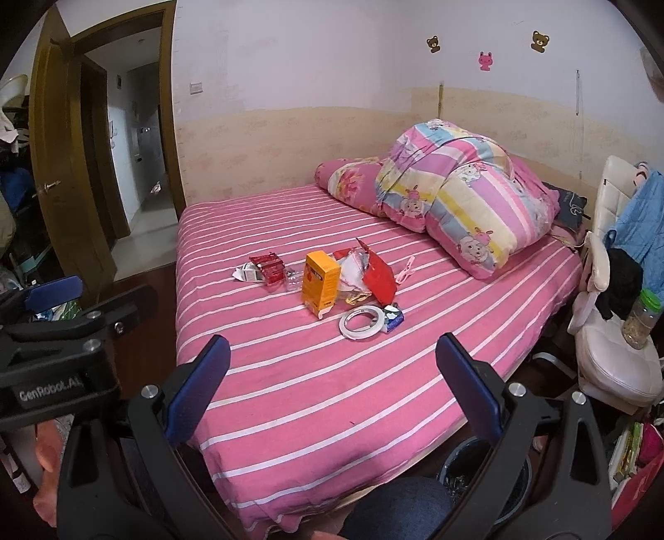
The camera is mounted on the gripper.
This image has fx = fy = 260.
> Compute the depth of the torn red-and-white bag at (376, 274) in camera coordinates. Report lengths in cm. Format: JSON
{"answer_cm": 61.1}
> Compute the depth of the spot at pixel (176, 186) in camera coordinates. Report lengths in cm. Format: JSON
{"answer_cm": 148.8}
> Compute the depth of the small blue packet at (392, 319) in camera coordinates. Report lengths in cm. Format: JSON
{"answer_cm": 56.8}
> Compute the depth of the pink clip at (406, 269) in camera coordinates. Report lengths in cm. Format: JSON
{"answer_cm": 73.0}
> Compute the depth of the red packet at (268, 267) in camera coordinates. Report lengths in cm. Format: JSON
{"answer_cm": 68.9}
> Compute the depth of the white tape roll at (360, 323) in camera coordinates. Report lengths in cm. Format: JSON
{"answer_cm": 58.9}
